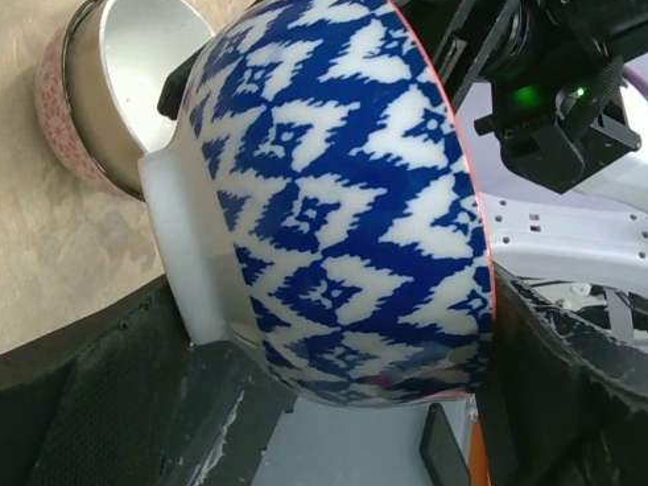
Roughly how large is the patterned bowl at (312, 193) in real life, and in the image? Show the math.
True size ≈ 8.9 cm
Opposite edges: (258, 5), (369, 405)
Apparent size = √((369 − 258)² + (405 − 5)²) = 415 px
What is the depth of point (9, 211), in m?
0.28
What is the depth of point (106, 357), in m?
0.09
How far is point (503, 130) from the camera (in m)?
0.30
